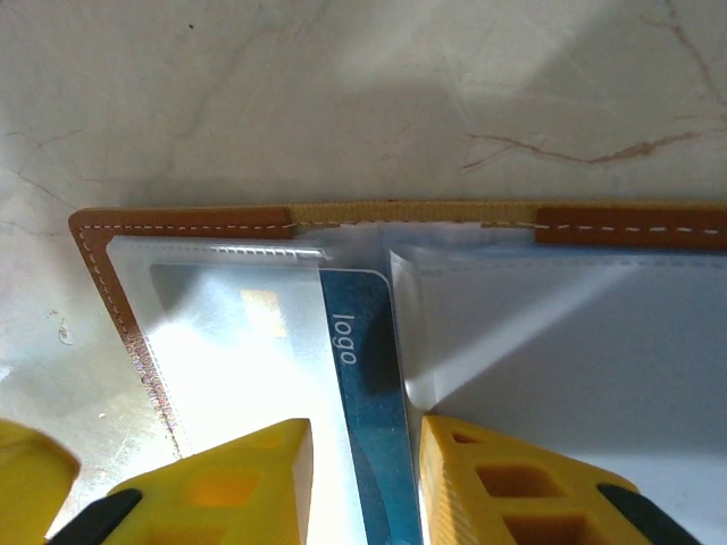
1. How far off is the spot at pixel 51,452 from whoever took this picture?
Roughly 4.1 in.
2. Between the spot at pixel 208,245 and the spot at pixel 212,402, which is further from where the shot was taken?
The spot at pixel 212,402.
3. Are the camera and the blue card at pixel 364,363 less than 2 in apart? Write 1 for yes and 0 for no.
0
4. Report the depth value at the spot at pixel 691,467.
Roughly 3.0 in.
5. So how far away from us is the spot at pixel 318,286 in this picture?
Roughly 3.3 in.
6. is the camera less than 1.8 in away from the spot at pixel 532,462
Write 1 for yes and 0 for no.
0
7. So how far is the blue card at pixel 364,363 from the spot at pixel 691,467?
Roughly 2.3 in.
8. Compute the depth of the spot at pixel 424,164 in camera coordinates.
Roughly 3.0 in.
